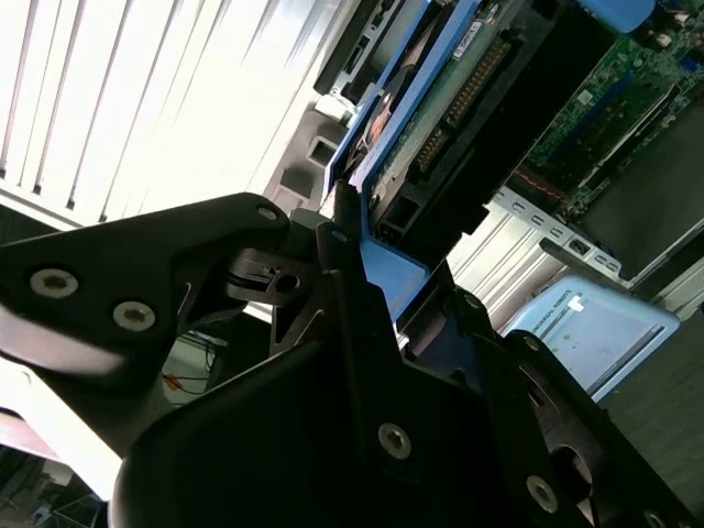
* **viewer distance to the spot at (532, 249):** 574 mm
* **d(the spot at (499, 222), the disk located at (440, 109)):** 456 mm
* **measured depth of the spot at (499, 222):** 552 mm
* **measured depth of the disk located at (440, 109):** 126 mm
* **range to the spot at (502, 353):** 101 mm
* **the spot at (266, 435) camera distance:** 64 mm
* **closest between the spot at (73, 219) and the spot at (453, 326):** the spot at (453, 326)
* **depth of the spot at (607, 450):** 93 mm
